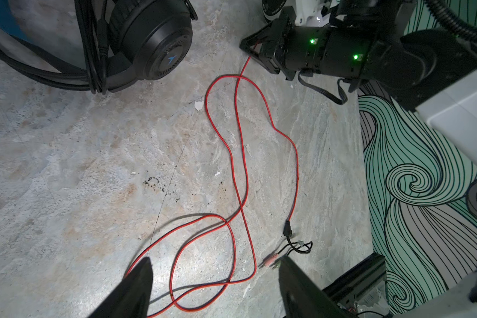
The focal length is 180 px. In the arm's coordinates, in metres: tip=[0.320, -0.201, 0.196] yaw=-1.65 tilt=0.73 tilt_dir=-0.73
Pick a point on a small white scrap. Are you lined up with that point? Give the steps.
Small white scrap: at (198, 103)
Spot straight below the gripper: (148, 210)
Gap right in the picture ≈ 0.075 m
Gap up in the picture ≈ 0.157 m
Picture right, in the arm's axes = (cos(yaw), sin(yaw)) = (cos(-1.65), sin(-1.65)) = (-0.079, -0.997)
Picture up, in the arm's axes = (-sin(yaw), cos(yaw)) = (0.997, -0.079)
Move = gap right * picture right + gap up * picture up = 0.075 * (-0.079, -0.997) + 0.157 * (0.997, -0.079) = (0.151, -0.087) m
New position = tip + move = (0.320, -0.201) + (0.151, -0.087) = (0.471, -0.288) m
Length of the move = sqrt(0.151^2 + (-0.087)^2) = 0.174 m
Lined up (within 0.02 m)? 0.174 >= 0.02, so no
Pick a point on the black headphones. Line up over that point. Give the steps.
Black headphones: at (147, 32)
Spot straight below the gripper: (148, 210)
Gap right in the picture ≈ -0.021 m
Gap up in the picture ≈ 0.179 m
Picture right, in the arm's axes = (cos(yaw), sin(yaw)) = (cos(-1.65), sin(-1.65)) = (-0.079, -0.997)
Picture up, in the arm's axes = (-sin(yaw), cos(yaw)) = (0.997, -0.079)
Move = gap right * picture right + gap up * picture up = -0.021 * (-0.079, -0.997) + 0.179 * (0.997, -0.079) = (0.180, 0.007) m
New position = tip + move = (0.320, -0.201) + (0.180, 0.007) = (0.500, -0.194) m
Length of the move = sqrt(0.180^2 + 0.007^2) = 0.180 m
Already lined up (within 0.02 m)? 0.180 >= 0.02, so no
